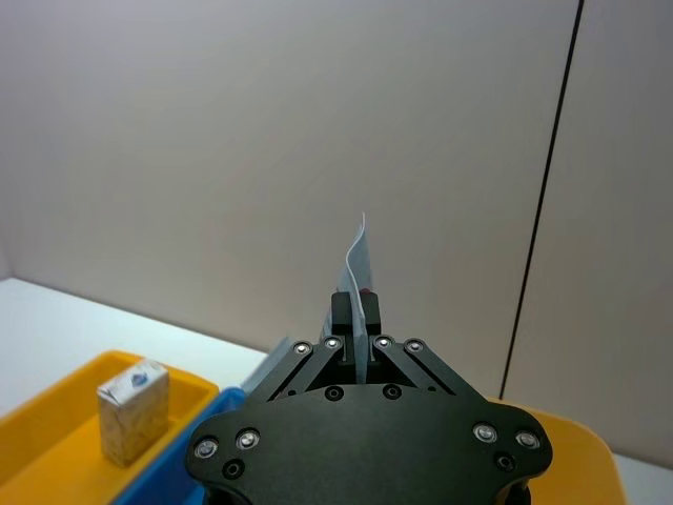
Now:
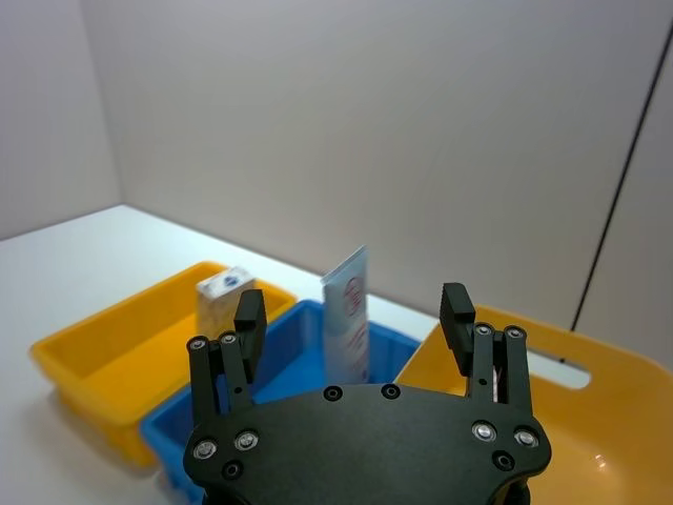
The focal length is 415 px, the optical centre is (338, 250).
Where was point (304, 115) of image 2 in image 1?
[218, 180]
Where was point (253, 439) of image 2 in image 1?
on the gripper
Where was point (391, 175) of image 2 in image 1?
[314, 240]
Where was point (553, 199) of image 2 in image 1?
[476, 260]
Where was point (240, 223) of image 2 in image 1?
[154, 294]
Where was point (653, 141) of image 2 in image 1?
[560, 204]
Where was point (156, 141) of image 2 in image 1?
[50, 208]
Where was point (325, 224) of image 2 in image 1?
[248, 292]
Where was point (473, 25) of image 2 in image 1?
[385, 94]
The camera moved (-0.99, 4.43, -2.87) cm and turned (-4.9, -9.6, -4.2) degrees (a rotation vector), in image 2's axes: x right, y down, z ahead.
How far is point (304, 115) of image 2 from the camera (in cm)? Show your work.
Same point in image 1: (218, 180)
Lens distortion: small
With the camera's turn undone = (218, 180) rotated by (4.9, 9.6, 4.2) degrees = (296, 140)
Disparity in y = 140 − 115 = 25 px
Pixels from centre = 140 − 250 = -110 px
Depth = (focal length × move down − pixels from centre × move ahead) ÷ disparity = (415 × 4.43 − (-110) × (-2.87)) ÷ 25 = (1838.45 − 315.7) ÷ 25 = 1522.75 ÷ 25 = 60.9 cm
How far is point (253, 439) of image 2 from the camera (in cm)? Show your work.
Same point in image 1: it moves with the camera, so can't triangulate
Depth by eye ≈ 10.6 cm
